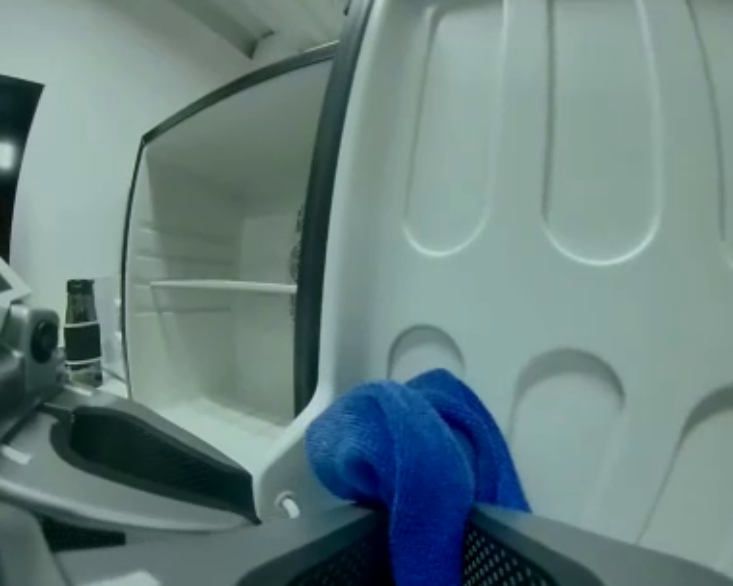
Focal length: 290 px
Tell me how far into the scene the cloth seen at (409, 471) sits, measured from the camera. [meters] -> ~0.072 m
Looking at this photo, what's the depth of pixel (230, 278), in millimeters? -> ~551 mm
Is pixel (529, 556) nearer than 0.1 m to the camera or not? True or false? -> true
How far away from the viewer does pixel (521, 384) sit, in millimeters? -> ~91 mm
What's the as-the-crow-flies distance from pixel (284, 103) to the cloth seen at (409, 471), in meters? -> ~0.353 m
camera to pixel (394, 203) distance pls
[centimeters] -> ~13.6 cm
